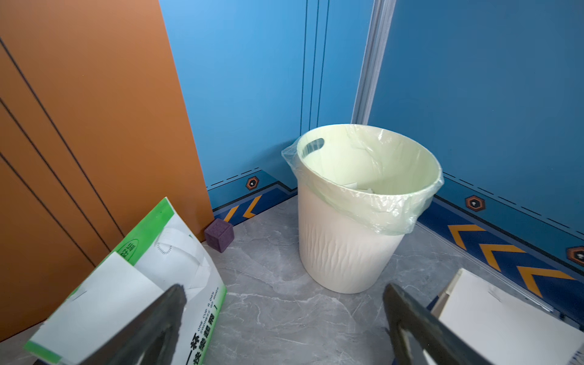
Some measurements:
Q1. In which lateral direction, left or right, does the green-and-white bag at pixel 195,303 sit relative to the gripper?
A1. left

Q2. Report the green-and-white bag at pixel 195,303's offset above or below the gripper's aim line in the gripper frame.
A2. 25.9 cm down

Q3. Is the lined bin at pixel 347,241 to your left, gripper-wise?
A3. nope

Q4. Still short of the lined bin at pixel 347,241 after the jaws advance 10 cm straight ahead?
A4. yep

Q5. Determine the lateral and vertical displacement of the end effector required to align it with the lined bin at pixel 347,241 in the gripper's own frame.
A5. 11.2 cm right, 17.3 cm down

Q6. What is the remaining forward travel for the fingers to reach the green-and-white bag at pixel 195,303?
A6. 16.9 cm

